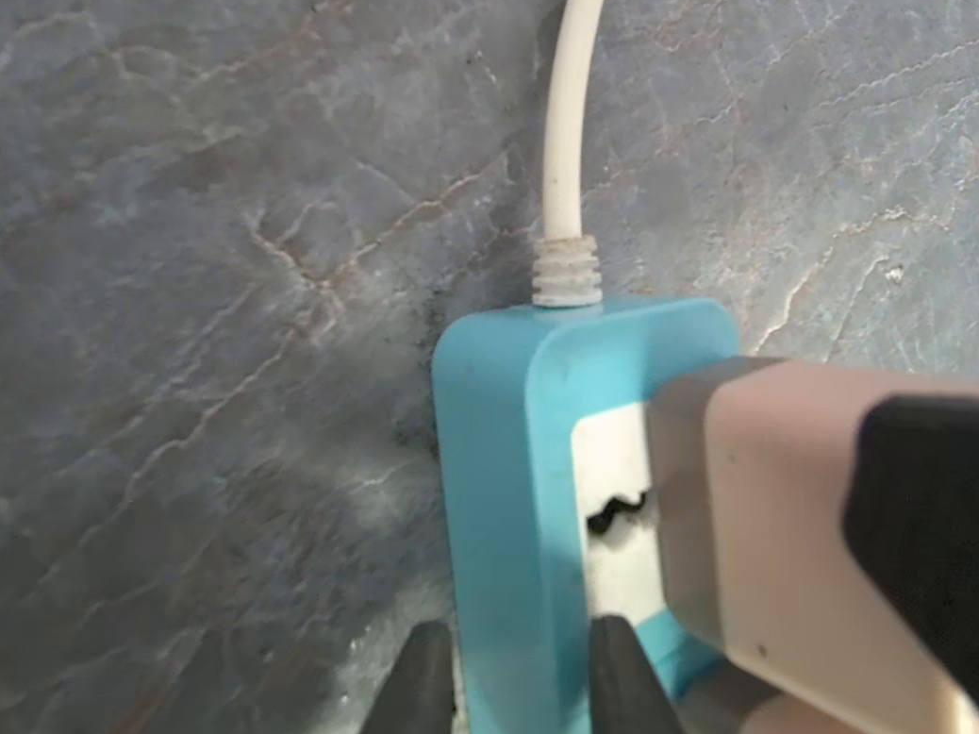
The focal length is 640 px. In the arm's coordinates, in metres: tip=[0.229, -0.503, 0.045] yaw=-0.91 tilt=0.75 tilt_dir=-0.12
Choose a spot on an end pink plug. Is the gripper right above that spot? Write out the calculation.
End pink plug: pixel (797, 524)
Where the gripper would land: (504, 664)
Error right in the picture ≈ 0.024 m
Error up in the picture ≈ 0.023 m
Picture right, in the arm's axes = (cos(yaw), sin(yaw)) = (cos(-0.91), sin(-0.91)) = (0.614, -0.790)
Picture up, in the arm's axes = (-sin(yaw), cos(yaw)) = (0.790, 0.614)
Move = error right × picture right + error up × picture up = 0.024 × (0.614, -0.790) + 0.023 × (0.790, 0.614) = (0.033, -0.005) m
New position = tip + move = (0.229, -0.503) + (0.033, -0.005) = (0.262, -0.508) m
Length of the move = √(0.033² + (-0.005)²) = 0.033 m
Lined up (within 0.02 m)? 0.033 ≥ 0.02, so no
